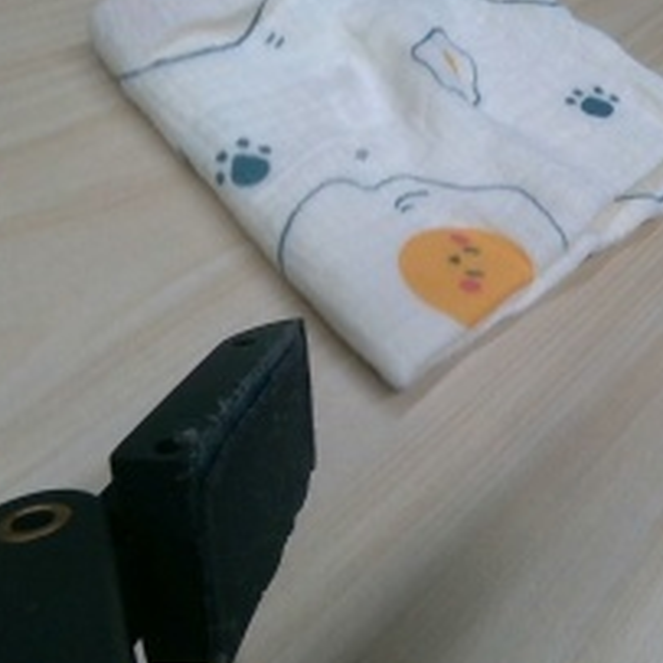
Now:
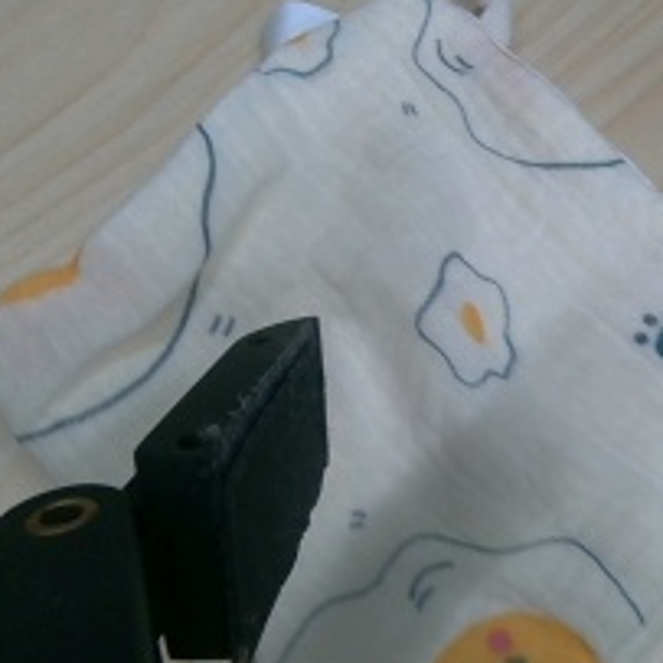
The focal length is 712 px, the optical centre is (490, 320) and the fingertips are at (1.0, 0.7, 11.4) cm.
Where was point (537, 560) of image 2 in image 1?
[490, 195]
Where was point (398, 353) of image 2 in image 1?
[396, 76]
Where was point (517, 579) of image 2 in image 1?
[475, 204]
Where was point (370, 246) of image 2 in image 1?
[383, 12]
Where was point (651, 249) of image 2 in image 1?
[579, 53]
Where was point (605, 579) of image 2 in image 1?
[540, 212]
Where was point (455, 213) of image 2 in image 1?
[442, 12]
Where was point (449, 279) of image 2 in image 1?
[436, 39]
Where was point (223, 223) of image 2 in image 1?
out of view
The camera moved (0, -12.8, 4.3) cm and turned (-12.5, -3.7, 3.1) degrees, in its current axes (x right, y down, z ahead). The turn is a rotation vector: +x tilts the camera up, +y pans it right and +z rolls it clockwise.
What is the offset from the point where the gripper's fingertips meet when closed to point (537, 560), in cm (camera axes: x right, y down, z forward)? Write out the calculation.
Same point in image 1: (490, 195)
Lens distortion: small
With the camera's turn undone = (490, 195) rotated by (12.5, 3.7, -3.1) degrees = (526, 24)
Parallax in y = 24 - 560 = -536 px
Pixels from centre = 24 - 320 = -296 px
Depth = (focal length * move down - pixels from centre * move ahead) / parallax = (712 * (-12.8) - (-296) * 4.3) / (-536) = (-9113.6 - (-1272.8)) / (-536) = -7840.8 / (-536) = 14.6 cm
Right of the camera = (x - centre x) * depth / focal length = (537 - 490) * 14.6 / 712 = 1.0 cm
Down from the camera = (y - centre y) * depth / focal length = (560 - 320) * 14.6 / 712 = 4.9 cm
Offset = (right, down, depth) - fingertips = (1.0, 4.9, 14.6) - (1.0, 0.7, 11.4) = (0.0, 4.2, 3.2) cm
If I closed now, would that point be between the fingertips? no
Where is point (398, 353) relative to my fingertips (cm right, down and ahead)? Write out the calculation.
Same point in image 1: (396, 76)
Lens distortion: small
With the camera's turn undone = (396, 76) rotated by (12.5, 3.7, -3.1) degrees = (416, -107)
Parallax in y = -107 - 353 = -460 px
Pixels from centre = -107 - 320 = -427 px
Depth = (focal length * move down - pixels from centre * move ahead) / parallax = (712 * (-12.8) - (-427) * 4.3) / (-460) = (-9113.6 - (-1836.1)) / (-460) = -7277.5 / (-460) = 15.8 cm
Right of the camera = (x - centre x) * depth / focal length = (398 - 490) * 15.8 / 712 = -2.0 cm
Down from the camera = (y - centre y) * depth / focal length = (353 - 320) * 15.8 / 712 = 0.7 cm
Offset = (right, down, depth) - fingertips = (-2.0, 0.7, 15.8) - (1.0, 0.7, 11.4) = (-3.0, 0.0, 4.4) cm
If I closed now, would that point be between the fingertips? no
